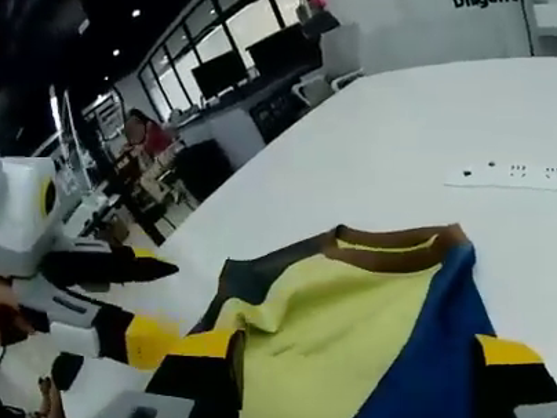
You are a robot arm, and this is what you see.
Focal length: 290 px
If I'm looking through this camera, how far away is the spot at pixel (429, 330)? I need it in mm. Roughly 151 mm.
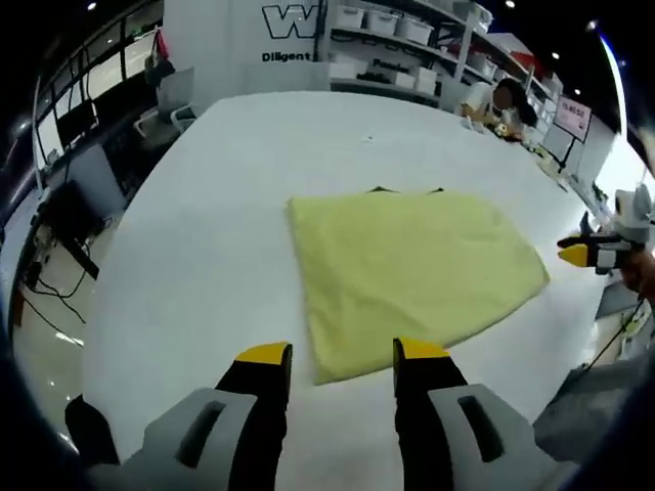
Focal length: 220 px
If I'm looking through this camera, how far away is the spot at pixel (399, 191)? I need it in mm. Roughly 310 mm.
